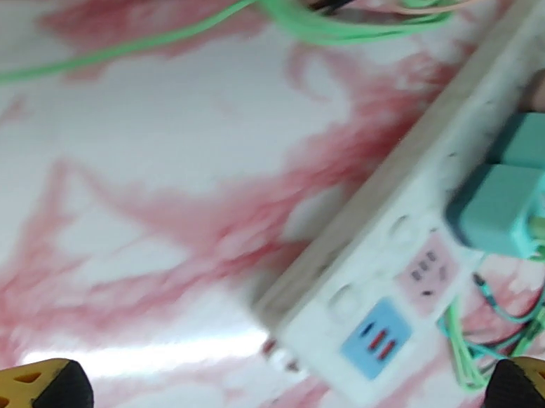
Someone wants to drag the teal charger plug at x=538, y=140 to the white power strip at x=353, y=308. Do they drag it right or left in the picture?
Left.
Which way in the image, up or down, should the robot move the white power strip to put it at the teal charger plug?
Up.
Would the gripper's fingertips be short of the teal charger plug after a 0.06 m push forward? Return a boolean.
True
